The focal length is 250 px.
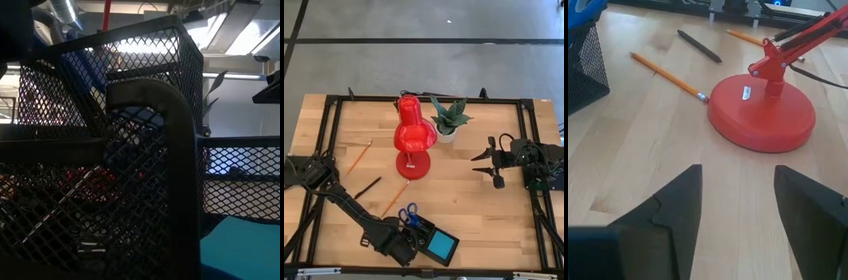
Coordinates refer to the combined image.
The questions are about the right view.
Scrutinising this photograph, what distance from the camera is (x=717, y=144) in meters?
0.313

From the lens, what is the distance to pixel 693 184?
0.310 ft

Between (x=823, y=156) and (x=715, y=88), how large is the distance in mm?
167

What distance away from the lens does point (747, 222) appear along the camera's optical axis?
9.49 inches

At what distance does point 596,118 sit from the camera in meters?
0.326

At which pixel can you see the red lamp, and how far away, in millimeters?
(763,113), 326 millimeters

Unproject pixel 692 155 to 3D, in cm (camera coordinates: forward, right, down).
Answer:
(29.7, -1.8, 1.8)

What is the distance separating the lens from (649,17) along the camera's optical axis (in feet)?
1.937

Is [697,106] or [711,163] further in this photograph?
[697,106]

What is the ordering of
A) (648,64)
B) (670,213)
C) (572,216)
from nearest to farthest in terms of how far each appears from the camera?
(670,213) < (572,216) < (648,64)

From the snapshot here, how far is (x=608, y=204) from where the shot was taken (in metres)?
0.241

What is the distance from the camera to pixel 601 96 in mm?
356

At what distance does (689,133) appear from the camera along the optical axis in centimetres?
32.2

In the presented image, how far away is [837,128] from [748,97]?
0.137 meters

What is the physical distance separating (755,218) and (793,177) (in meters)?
0.166

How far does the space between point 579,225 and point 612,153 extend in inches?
3.40

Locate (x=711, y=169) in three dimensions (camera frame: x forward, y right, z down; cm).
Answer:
(28.4, 0.4, 3.2)

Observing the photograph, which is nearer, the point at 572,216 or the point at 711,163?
the point at 572,216
